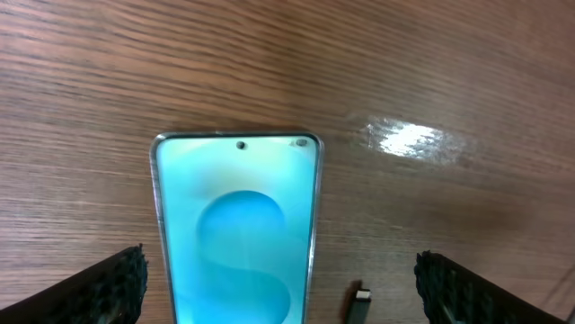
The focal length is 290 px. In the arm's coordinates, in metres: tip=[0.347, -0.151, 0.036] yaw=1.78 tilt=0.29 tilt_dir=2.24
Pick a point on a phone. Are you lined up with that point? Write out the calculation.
Phone: at (236, 180)
Where the gripper would land: (263, 209)
Gap right in the picture ≈ -0.011 m
Gap up in the picture ≈ 0.016 m
Picture right, in the arm's axes = (cos(yaw), sin(yaw)) = (cos(1.78), sin(1.78)) = (-0.208, 0.978)
Picture up, in the arm's axes = (-sin(yaw), cos(yaw)) = (-0.978, -0.208)
Move = gap right × picture right + gap up × picture up = -0.011 × (-0.208, 0.978) + 0.016 × (-0.978, -0.208) = (-0.013, -0.014) m
New position = tip + move = (0.347, -0.151) + (-0.013, -0.014) = (0.334, -0.165) m
Length of the move = √((-0.013)² + (-0.014)²) = 0.019 m
Lined up (within 0.02 m)? 0.019 < 0.02, so yes
